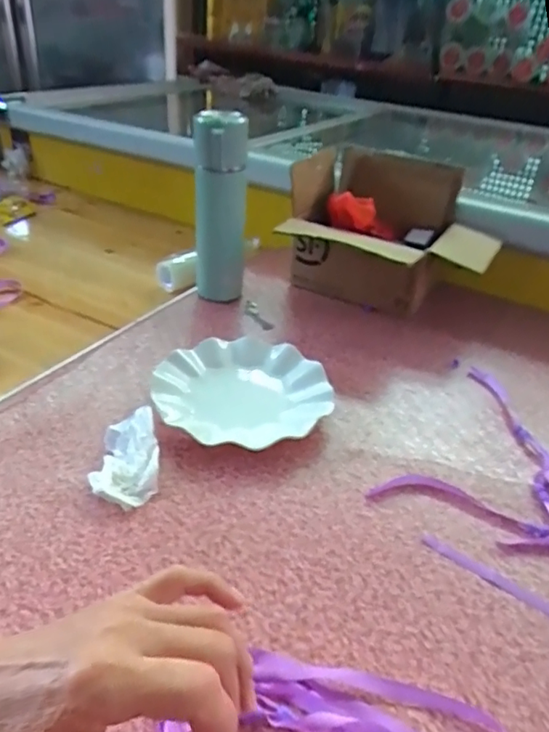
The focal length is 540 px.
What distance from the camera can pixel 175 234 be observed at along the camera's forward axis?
1.042 m

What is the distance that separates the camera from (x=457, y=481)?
0.509m

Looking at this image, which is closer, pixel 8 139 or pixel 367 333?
pixel 367 333

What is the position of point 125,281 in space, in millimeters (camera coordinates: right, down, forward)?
(-245, -139, 890)

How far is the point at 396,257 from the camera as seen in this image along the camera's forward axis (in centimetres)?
67.5

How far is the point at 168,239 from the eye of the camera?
1029 mm

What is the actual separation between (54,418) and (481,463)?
0.428m

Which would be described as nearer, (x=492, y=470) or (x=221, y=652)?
(x=221, y=652)

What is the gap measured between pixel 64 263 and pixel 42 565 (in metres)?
0.645

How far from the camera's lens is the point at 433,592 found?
1.351ft

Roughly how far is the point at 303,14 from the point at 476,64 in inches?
25.06

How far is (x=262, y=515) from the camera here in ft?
1.514

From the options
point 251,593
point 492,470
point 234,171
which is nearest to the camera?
point 251,593

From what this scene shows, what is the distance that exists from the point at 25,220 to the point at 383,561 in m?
0.994

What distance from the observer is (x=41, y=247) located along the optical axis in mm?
1040

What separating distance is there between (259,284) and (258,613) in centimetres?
54.2

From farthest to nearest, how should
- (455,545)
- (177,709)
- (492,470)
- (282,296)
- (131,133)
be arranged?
1. (131,133)
2. (282,296)
3. (492,470)
4. (455,545)
5. (177,709)

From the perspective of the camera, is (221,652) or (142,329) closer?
(221,652)

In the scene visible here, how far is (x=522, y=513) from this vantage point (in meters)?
0.480

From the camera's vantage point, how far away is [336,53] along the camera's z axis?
1762mm

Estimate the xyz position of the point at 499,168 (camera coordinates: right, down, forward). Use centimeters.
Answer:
(79.4, -69.7, 190.5)

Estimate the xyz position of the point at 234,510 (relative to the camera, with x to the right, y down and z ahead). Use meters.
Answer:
(-0.034, 0.124, 0.464)

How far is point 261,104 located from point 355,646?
4.714 feet
